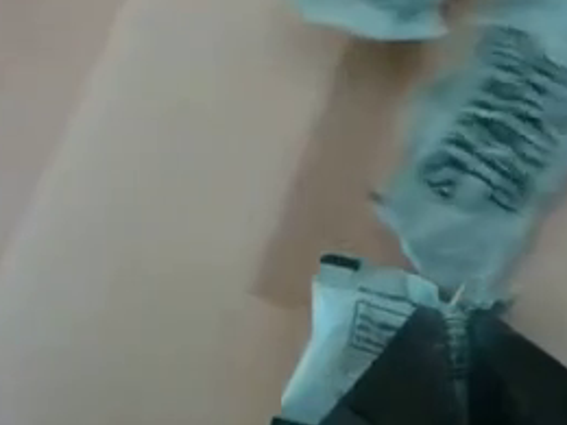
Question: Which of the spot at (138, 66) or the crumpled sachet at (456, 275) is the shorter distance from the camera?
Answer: The crumpled sachet at (456, 275)

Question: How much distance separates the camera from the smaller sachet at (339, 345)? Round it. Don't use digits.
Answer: Eleven centimetres

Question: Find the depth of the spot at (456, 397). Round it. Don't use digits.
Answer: Nine centimetres

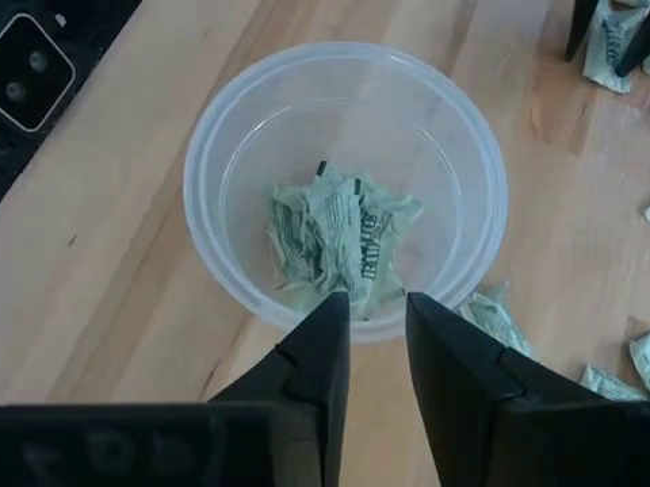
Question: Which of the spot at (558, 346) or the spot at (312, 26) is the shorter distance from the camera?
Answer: The spot at (558, 346)

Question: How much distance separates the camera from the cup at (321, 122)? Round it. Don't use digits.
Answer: Nineteen centimetres

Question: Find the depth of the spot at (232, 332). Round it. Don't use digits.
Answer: Twenty-one centimetres

